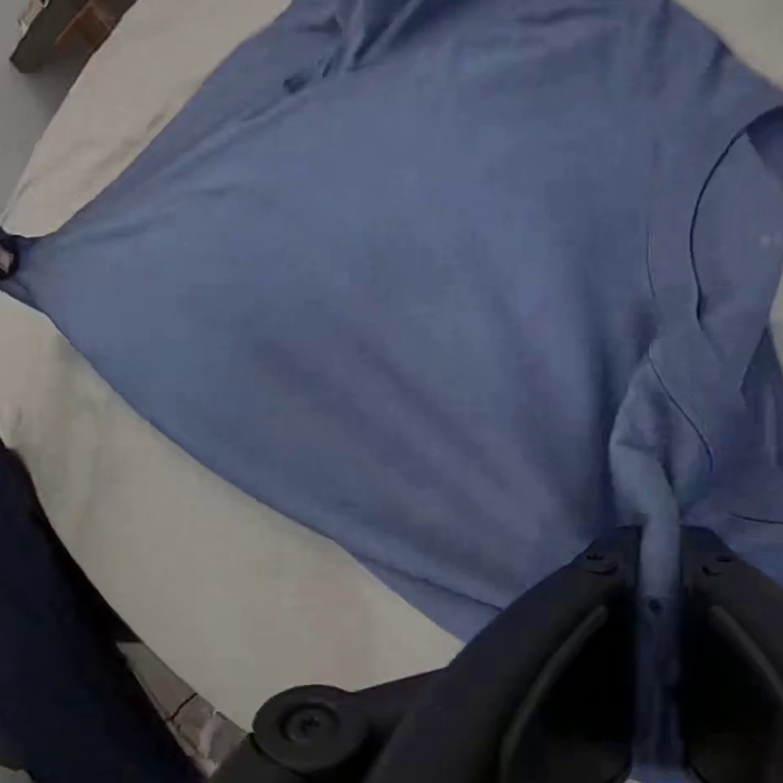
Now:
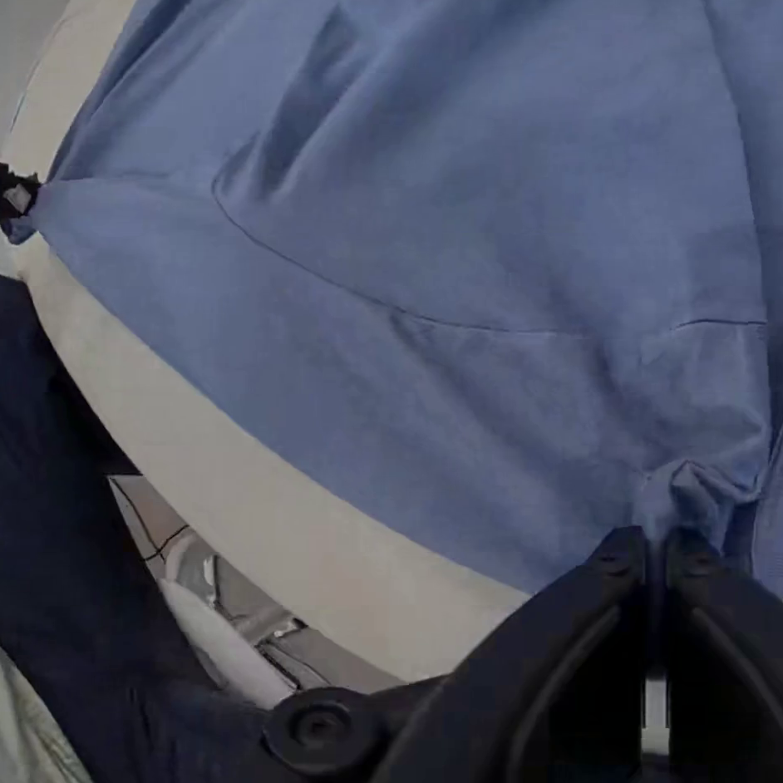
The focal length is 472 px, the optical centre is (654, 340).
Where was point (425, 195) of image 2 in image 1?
[405, 477]
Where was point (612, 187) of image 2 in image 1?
[557, 468]
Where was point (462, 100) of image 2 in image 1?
[419, 390]
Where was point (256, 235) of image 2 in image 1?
[259, 496]
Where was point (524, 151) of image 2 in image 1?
[480, 439]
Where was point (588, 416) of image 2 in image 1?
hidden
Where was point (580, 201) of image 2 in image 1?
[533, 481]
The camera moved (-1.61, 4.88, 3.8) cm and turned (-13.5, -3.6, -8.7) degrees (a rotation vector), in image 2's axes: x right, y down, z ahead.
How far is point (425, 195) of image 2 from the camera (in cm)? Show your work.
In image 1: (405, 477)
Lens distortion: too large to triangulate
Estimated depth ≈ 14.7 cm
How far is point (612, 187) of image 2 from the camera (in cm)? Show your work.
In image 1: (557, 468)
Lens distortion: small
Without the rotation = (557, 468) rotated by (13.5, 3.6, 8.7) degrees = (581, 340)
Parallax in y = 340 - 187 = 153 px
Pixels from centre = 340 - 340 = 0 px
Depth = (focal length * move down - pixels from centre * move ahead) / parallax = (472 * 4.88 - 0 * 3.8) / 153 = (2303.36 - 0) / 153 = 2303.36 / 153 = 15.1 cm
